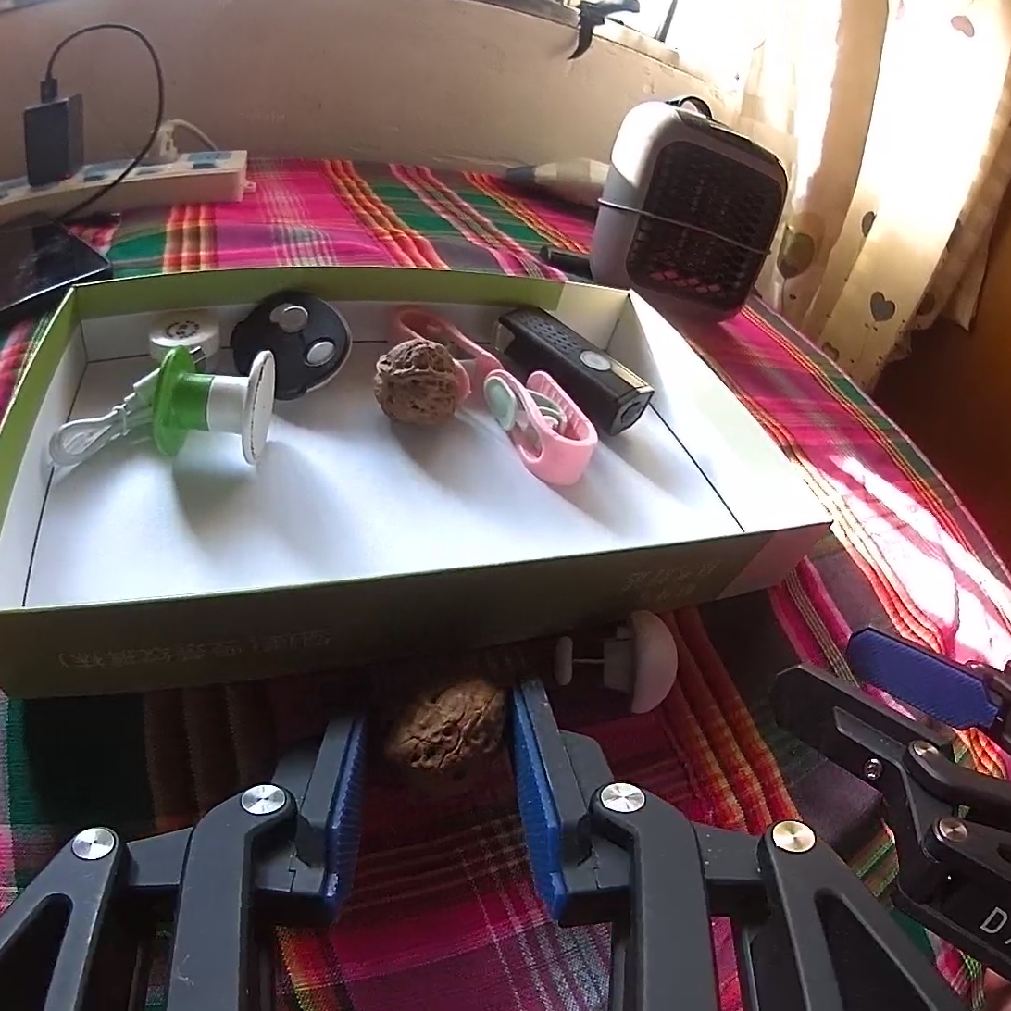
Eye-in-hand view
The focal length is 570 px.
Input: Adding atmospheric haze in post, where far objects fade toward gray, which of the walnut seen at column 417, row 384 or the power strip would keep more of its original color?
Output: the walnut
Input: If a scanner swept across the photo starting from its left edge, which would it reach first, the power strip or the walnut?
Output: the power strip
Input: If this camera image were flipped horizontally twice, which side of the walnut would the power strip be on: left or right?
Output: left
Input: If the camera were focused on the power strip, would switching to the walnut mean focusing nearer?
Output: yes
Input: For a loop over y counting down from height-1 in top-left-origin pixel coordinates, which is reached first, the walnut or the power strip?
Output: the walnut
